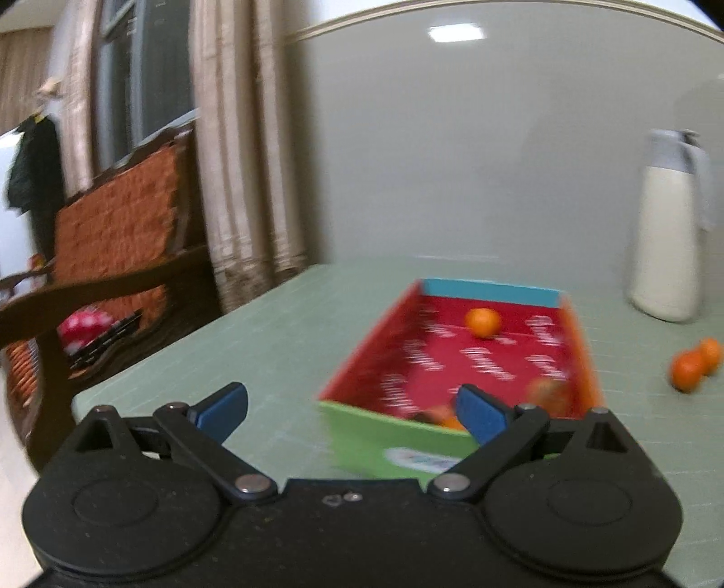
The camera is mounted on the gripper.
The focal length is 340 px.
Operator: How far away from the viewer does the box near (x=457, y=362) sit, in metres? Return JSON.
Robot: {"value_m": 0.307}
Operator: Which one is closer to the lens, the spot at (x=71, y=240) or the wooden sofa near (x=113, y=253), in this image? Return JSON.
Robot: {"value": "wooden sofa near (x=113, y=253)"}
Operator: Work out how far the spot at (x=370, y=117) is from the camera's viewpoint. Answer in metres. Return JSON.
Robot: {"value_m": 0.574}
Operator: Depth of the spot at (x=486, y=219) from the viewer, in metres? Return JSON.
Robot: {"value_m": 0.543}
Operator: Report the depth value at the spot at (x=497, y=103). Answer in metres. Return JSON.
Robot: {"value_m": 0.459}
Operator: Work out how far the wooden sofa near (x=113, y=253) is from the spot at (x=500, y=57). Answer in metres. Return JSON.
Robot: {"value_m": 1.142}
